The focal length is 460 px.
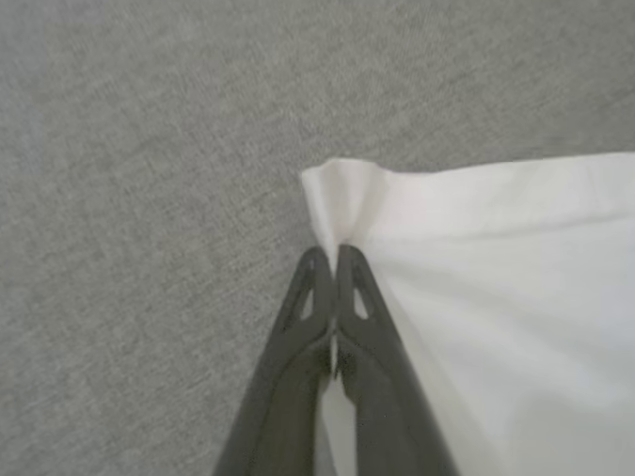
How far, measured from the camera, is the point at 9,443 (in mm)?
115

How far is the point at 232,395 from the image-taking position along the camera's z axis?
0.381 ft

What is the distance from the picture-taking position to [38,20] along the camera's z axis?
0.14 metres

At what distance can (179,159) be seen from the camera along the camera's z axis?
0.13 metres

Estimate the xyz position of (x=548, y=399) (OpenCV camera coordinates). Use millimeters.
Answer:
(57, 39, 111)

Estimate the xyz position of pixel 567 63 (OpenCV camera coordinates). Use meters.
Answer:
(0.075, -0.053, 0.133)

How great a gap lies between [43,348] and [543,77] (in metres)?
0.16

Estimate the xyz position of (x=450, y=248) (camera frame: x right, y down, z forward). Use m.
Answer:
(0.035, 0.003, 0.119)

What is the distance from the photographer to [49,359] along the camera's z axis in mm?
119

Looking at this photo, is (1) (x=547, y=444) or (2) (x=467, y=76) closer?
(1) (x=547, y=444)

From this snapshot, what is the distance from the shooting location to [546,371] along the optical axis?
112 millimetres

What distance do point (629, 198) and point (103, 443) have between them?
5.96 inches

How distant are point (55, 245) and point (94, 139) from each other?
0.103 feet

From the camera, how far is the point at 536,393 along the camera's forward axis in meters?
0.11

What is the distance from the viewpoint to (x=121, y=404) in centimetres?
11.6

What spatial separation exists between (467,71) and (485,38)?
0.045 feet

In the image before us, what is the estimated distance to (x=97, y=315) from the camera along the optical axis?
12.0 centimetres

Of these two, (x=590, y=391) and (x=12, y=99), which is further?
(x=12, y=99)

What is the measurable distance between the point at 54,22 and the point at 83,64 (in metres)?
0.02

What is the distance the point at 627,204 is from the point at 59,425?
0.520 feet

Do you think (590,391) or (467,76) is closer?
(590,391)
